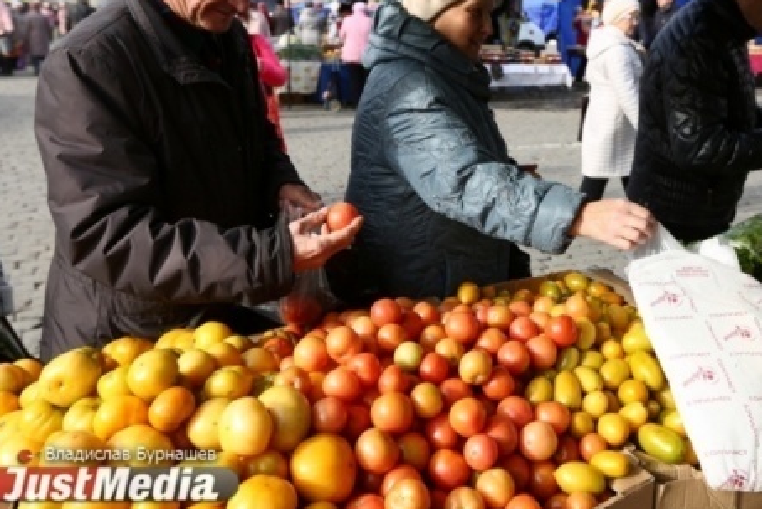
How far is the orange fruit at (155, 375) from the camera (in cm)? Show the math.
Edge pixels: (151, 349), (150, 401)
Actual size ~ 9.9 cm
Apparent size = sqrt((151 - 150)**2 + (401 - 349)**2) = 52 px
Focal length ~ 740 px
Distance from the camera = focal length * actual size / apparent size = 740 * 9.9 / 52 = 140.9 cm
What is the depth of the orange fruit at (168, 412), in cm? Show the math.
Edge pixels: (152, 426), (189, 389)
Actual size ~ 9.8 cm
Apparent size = sqrt((189 - 152)**2 + (426 - 389)**2) = 52 px
Distance from the camera = focal length * actual size / apparent size = 740 * 9.8 / 52 = 139.5 cm
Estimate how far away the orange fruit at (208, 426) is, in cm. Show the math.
Edge pixels: (213, 398), (200, 449)
Actual size ~ 9.8 cm
Apparent size = sqrt((213 - 200)**2 + (449 - 398)**2) = 53 px
Distance from the camera = focal length * actual size / apparent size = 740 * 9.8 / 53 = 136.8 cm
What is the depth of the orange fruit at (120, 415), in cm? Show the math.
Edge pixels: (92, 428), (145, 403)
Actual size ~ 11.0 cm
Apparent size = sqrt((145 - 92)**2 + (428 - 403)**2) = 59 px
Distance from the camera = focal length * actual size / apparent size = 740 * 11.0 / 59 = 138.0 cm
